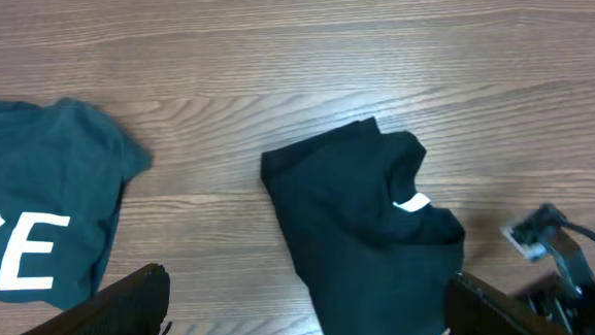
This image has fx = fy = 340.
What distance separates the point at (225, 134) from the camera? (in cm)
Maybe 43.4 cm.

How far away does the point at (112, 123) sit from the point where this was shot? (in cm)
Approximately 40.3 cm.

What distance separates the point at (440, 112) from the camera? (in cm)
It's 43.4 cm away.

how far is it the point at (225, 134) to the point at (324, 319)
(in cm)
My estimate is 25.9 cm.

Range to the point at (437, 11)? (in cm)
Its depth is about 44.1 cm.

